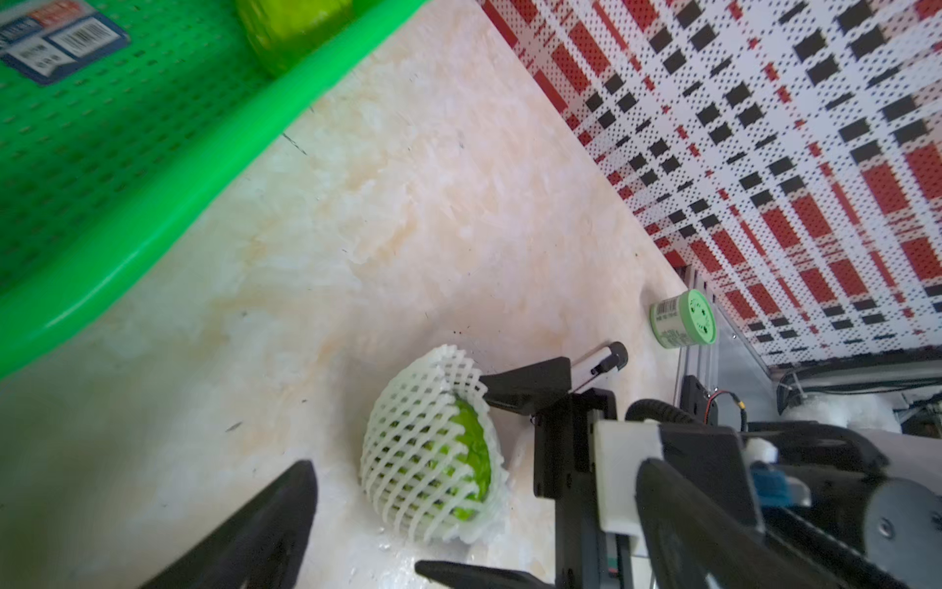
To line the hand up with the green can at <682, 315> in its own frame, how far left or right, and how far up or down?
25.8 centimetres to the right; 12.5 centimetres down

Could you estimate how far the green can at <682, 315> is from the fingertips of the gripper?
41.0 centimetres

